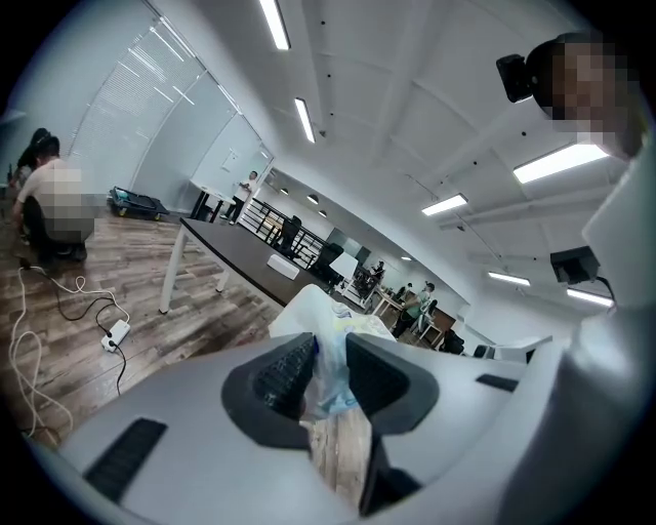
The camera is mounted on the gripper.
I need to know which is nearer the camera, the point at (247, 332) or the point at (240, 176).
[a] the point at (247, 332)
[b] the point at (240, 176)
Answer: [a] the point at (247, 332)
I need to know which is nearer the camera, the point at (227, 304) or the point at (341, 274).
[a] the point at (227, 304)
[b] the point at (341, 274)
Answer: [b] the point at (341, 274)
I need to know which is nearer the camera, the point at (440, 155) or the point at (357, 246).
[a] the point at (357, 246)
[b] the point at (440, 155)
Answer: [b] the point at (440, 155)
